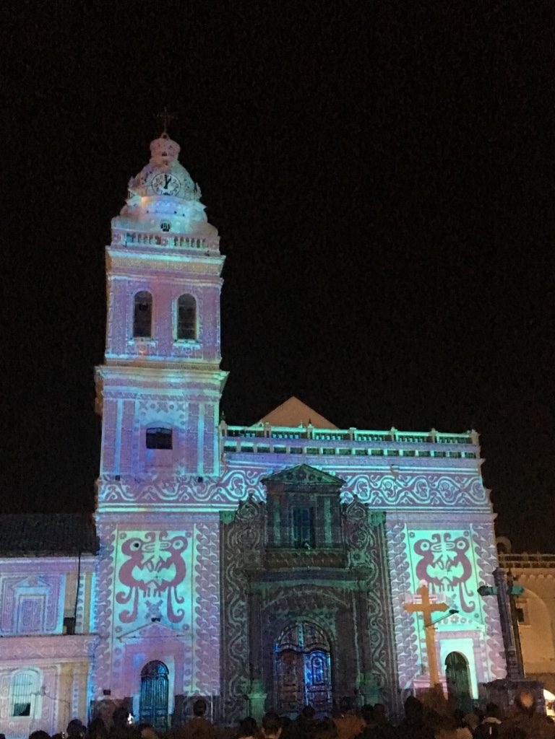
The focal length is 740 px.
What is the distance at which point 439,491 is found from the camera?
2684 cm

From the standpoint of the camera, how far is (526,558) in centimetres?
3503

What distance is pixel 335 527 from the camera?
2566 centimetres

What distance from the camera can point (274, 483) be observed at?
1014 inches

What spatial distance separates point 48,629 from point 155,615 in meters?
3.26

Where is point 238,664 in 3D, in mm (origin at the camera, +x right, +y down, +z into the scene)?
(-1220, 9316, 23266)

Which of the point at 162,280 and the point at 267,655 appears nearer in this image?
the point at 267,655

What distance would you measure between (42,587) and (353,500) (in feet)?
35.3

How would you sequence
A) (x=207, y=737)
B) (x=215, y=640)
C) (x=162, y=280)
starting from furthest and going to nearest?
1. (x=162, y=280)
2. (x=215, y=640)
3. (x=207, y=737)

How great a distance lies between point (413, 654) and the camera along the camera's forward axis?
2444 centimetres

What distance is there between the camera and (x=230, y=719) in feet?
74.2

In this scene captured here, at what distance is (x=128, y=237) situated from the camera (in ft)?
92.4

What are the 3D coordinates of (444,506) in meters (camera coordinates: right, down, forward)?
(6.04, 4.95, 26.62)

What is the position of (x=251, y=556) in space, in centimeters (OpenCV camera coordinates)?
(-89, 630, 2478)

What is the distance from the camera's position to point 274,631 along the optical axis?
2392cm

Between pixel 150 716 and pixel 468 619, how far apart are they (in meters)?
10.9

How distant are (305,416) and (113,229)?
36.1 ft

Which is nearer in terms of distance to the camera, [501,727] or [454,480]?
[501,727]

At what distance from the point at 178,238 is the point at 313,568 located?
13326 millimetres

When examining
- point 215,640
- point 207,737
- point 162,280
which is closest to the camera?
point 207,737

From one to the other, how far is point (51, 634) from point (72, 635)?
62cm

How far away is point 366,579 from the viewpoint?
2509 centimetres

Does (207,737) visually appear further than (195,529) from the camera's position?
No
